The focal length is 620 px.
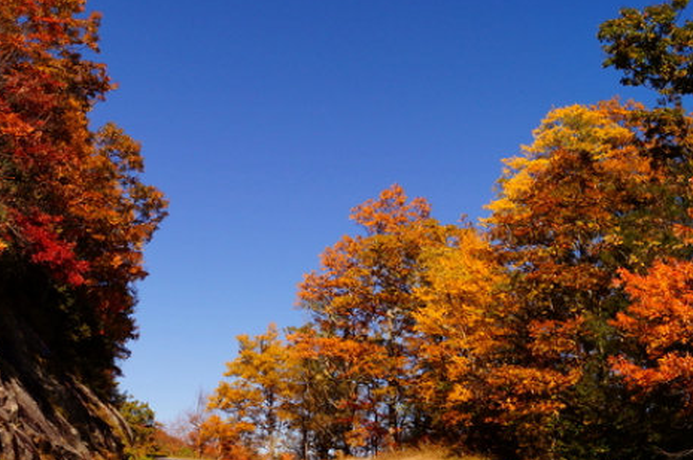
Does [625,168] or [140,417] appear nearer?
[625,168]

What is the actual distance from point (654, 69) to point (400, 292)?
17.0 meters

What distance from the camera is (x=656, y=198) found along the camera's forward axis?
66.3ft

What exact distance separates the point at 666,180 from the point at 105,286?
2101cm

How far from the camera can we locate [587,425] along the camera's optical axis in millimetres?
21193

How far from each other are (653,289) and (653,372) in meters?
2.02

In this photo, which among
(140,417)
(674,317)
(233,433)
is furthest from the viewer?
(233,433)

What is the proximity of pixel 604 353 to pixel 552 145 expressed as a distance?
9.25 metres

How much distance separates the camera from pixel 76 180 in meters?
18.8

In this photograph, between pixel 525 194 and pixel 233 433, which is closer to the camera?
pixel 525 194

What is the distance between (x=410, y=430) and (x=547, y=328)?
15.9 metres

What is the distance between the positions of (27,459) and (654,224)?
18.3m

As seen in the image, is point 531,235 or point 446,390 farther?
point 446,390

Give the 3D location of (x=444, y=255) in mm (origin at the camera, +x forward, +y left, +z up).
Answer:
(31314, -4710, -1321)

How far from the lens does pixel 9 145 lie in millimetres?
16928

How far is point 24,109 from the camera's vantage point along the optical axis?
710 inches

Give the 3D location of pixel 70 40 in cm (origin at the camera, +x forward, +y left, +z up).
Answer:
(2419, 1108, 759)

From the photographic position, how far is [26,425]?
14916mm

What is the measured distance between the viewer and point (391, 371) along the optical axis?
109 feet

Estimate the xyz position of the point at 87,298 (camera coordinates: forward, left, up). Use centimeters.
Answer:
(2471, 1093, -287)

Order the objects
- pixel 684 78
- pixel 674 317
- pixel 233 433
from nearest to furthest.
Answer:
pixel 674 317 → pixel 684 78 → pixel 233 433

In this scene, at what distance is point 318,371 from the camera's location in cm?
3995

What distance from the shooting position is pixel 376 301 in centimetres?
3419
